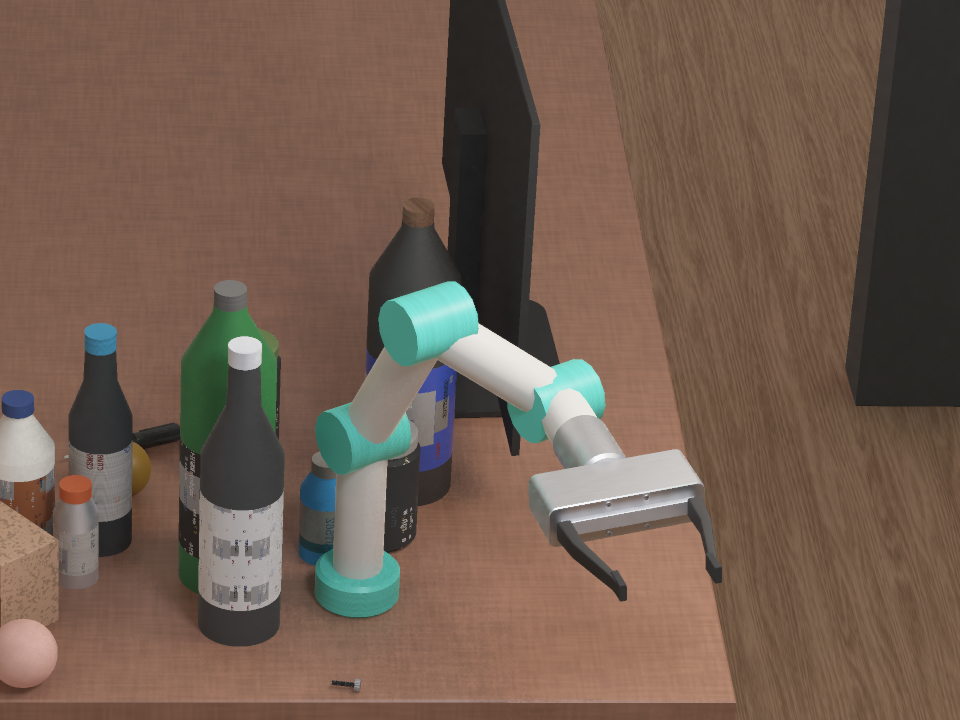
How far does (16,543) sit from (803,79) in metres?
2.71

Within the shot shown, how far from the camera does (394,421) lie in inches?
145.84

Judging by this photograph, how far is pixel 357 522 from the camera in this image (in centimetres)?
378.0

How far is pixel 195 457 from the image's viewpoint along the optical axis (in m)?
3.77

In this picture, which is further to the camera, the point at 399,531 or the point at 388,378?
the point at 399,531

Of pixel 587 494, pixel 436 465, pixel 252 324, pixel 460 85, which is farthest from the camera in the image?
pixel 460 85

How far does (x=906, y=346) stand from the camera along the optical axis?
5.38 meters

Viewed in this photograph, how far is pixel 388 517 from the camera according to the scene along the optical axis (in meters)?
3.89

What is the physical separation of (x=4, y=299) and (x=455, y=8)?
56.0cm

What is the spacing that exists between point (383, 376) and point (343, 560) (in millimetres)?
234

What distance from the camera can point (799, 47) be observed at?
6.31m

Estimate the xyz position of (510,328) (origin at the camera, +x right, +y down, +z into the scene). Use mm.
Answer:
(29, -30, 3923)

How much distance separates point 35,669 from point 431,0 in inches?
58.47

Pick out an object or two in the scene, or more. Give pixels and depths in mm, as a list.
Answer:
- bottle (76, 533): 3806 mm

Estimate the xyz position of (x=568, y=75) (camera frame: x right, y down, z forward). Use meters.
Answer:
(0.103, -0.331, 4.779)

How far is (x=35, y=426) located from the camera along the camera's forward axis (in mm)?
3801

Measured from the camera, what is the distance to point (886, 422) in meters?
5.39

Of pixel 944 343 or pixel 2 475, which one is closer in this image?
pixel 2 475
